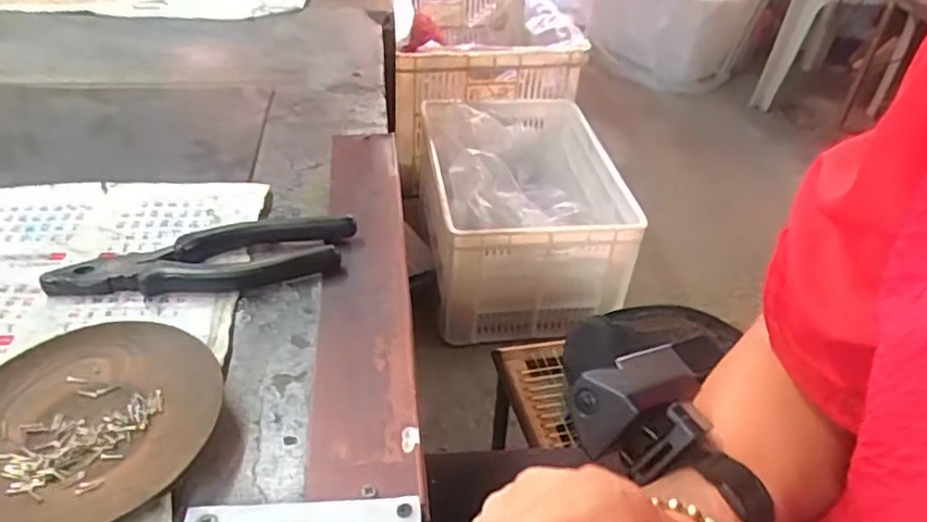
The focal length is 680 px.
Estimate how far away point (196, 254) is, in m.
0.389
